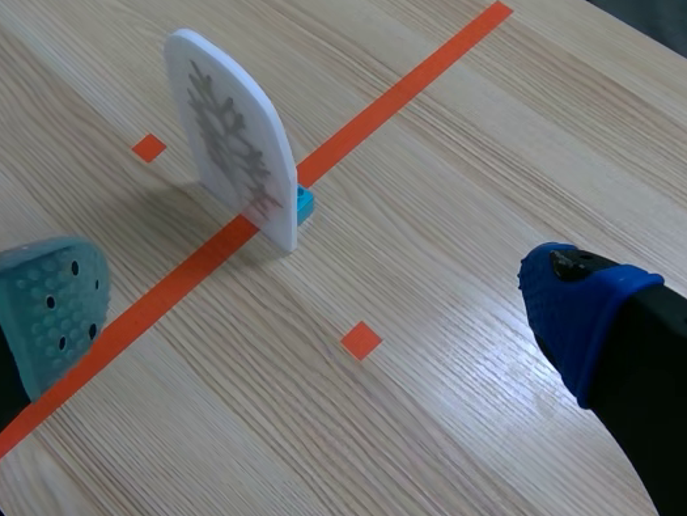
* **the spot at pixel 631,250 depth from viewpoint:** 0.365 m
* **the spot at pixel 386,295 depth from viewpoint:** 0.349 m
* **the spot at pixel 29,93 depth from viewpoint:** 0.413 m
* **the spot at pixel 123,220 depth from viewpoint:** 0.368 m
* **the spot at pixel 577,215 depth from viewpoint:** 0.377 m
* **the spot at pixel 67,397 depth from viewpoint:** 0.318 m
